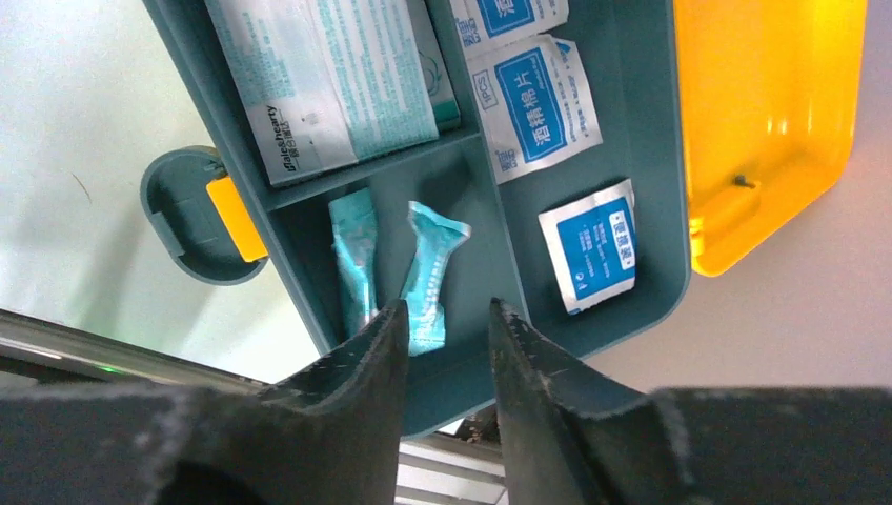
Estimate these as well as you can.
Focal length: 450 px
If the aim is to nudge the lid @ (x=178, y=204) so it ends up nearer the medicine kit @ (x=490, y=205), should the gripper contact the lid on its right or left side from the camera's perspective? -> left
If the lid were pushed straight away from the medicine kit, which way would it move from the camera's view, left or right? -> left
